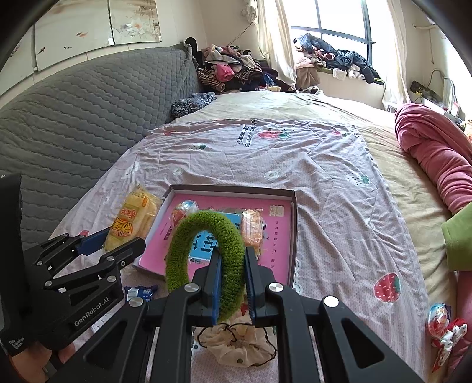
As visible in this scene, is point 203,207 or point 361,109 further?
point 361,109

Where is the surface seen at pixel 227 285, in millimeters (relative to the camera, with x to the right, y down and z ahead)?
(-4, 47, 100)

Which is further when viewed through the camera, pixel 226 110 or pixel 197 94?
pixel 197 94

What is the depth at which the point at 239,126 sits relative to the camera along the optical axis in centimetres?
71.0

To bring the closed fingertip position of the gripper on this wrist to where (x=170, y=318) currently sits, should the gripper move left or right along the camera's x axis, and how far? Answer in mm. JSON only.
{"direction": "left", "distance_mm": 25}

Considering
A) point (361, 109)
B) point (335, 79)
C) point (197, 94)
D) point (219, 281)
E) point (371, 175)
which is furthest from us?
point (335, 79)

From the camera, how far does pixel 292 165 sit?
0.469m

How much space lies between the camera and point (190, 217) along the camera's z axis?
0.131 meters

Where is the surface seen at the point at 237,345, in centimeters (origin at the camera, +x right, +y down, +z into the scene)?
(0.5, 18.5, 18.8)

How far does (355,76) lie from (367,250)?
2661mm

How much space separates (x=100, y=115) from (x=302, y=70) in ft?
7.686

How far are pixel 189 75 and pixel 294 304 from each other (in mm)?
1681

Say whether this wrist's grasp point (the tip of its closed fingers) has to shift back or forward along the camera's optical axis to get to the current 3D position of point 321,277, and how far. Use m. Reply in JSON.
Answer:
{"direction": "forward", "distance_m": 0.135}

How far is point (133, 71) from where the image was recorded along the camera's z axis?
72.7 centimetres

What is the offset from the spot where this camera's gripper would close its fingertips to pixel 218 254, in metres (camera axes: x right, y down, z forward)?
(-0.010, -0.006, -0.018)

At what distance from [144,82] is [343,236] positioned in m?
1.231

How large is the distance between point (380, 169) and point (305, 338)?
24.10 inches

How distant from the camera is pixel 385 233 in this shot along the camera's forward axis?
288mm

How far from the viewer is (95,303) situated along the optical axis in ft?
0.250

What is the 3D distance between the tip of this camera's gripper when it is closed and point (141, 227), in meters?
0.106

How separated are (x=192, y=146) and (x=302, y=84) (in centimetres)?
212.6

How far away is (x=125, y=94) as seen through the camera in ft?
2.353

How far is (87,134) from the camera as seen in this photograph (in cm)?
55.9

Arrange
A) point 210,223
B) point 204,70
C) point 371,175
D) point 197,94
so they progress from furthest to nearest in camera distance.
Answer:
1. point 204,70
2. point 197,94
3. point 371,175
4. point 210,223

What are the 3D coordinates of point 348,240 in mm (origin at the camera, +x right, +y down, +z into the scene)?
(223, 67, 301)

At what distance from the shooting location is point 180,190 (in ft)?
1.486

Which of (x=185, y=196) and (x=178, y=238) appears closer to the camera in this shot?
(x=178, y=238)
